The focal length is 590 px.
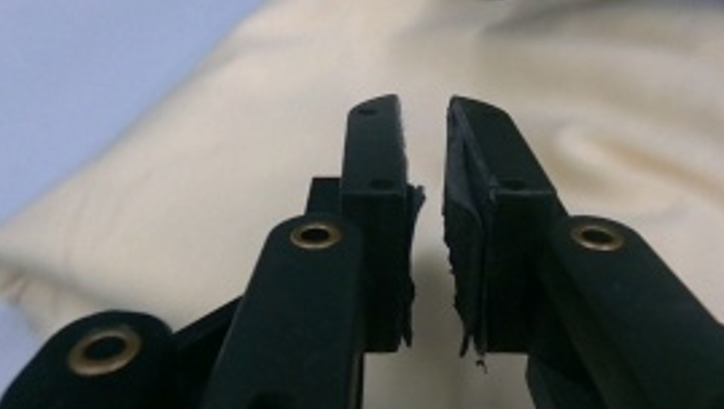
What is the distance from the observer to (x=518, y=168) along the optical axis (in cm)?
8.2

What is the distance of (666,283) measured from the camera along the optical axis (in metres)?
0.066

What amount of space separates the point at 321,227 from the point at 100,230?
72 mm

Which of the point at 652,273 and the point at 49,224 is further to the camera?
the point at 49,224

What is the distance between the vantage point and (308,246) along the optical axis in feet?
0.243

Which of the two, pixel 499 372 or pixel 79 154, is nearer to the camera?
pixel 499 372

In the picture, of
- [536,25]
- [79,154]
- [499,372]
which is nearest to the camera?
[499,372]

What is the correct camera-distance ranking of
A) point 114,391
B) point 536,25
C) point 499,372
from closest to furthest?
point 114,391, point 499,372, point 536,25

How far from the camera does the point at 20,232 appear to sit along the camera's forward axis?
0.134 meters

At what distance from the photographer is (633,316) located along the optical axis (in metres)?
0.061

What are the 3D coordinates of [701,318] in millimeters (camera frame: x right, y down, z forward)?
(35, 12, 60)

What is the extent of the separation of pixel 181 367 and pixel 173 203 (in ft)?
0.237

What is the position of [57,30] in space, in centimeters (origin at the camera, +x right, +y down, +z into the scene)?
(-12.7, -7.3, 24.4)

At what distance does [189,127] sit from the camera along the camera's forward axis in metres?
0.146

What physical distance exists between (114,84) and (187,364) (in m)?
0.183

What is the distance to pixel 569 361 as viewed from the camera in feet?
0.236

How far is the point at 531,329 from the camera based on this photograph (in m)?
0.083

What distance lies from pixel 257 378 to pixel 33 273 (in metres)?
0.101

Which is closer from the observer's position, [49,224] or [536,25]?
[49,224]

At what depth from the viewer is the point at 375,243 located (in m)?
0.082

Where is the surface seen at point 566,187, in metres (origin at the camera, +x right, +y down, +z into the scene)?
(0.045, -0.004, 0.126)

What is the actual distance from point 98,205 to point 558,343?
0.103m

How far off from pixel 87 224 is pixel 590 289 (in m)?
0.107
